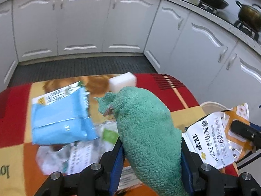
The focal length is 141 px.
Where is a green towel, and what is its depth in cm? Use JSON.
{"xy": [150, 134], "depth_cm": 10.0}
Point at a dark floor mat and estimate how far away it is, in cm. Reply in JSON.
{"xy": [80, 68], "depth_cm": 113.1}
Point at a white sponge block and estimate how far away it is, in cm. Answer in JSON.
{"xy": [123, 81], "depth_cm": 30.6}
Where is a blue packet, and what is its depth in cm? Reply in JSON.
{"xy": [62, 118], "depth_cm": 17.3}
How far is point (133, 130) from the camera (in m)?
0.101
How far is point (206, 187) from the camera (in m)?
0.062
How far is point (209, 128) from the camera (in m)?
0.185
